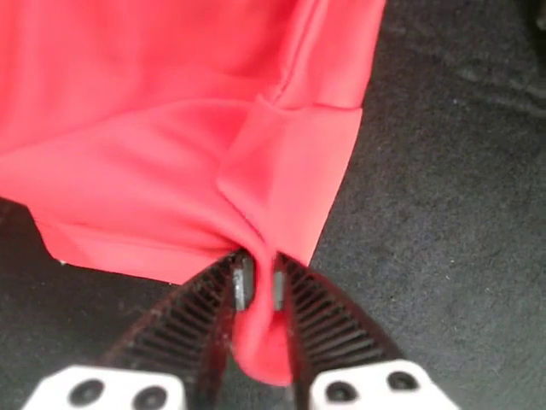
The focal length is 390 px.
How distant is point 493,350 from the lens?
0.199m

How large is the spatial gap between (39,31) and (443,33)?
0.487 ft

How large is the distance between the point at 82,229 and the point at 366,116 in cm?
12.4

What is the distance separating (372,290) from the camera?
7.34 inches

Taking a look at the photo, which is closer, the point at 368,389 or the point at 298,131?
the point at 368,389

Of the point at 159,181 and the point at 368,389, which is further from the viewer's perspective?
the point at 159,181

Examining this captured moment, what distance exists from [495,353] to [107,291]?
7.77 inches

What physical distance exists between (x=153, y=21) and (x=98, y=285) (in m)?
0.121

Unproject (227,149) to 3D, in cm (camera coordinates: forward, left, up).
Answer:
(14.6, 1.5, 1.9)

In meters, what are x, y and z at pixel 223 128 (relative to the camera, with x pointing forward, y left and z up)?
(0.146, 0.017, 0.027)

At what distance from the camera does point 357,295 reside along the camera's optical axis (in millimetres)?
187

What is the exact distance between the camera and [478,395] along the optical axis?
0.686ft

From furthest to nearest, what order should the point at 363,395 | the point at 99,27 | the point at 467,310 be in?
the point at 467,310 > the point at 99,27 > the point at 363,395

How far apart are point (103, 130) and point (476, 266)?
173mm

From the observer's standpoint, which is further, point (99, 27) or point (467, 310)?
point (467, 310)

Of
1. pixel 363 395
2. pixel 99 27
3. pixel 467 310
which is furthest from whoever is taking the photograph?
pixel 467 310

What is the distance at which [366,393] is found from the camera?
0.241 ft

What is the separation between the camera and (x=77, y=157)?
148 millimetres

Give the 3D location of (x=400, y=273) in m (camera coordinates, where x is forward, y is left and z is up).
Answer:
(0.183, -0.062, -0.035)

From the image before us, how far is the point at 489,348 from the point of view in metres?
0.199

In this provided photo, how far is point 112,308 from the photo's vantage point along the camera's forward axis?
0.190 metres

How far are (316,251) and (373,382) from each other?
0.341ft

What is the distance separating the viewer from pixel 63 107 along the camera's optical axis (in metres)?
0.147
